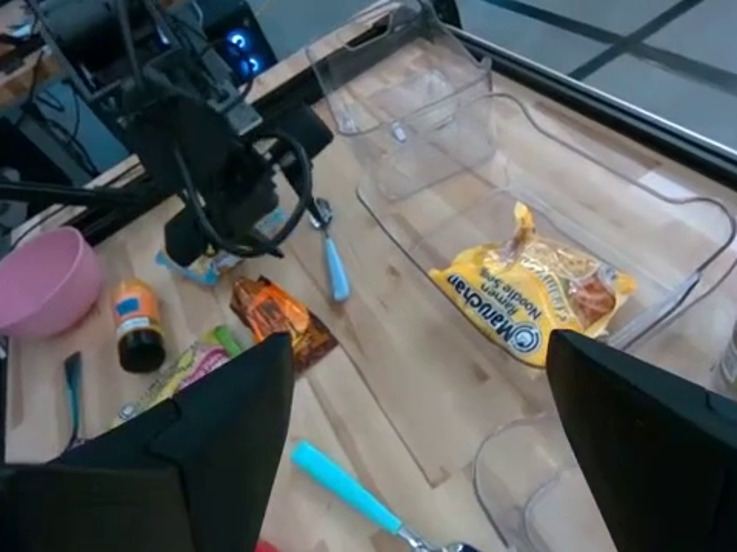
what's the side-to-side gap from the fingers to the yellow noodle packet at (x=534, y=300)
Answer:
10.2 cm to the right
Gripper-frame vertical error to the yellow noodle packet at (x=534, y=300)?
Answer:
9.6 cm down
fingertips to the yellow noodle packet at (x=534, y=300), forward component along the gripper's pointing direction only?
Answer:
Around 25.3 cm
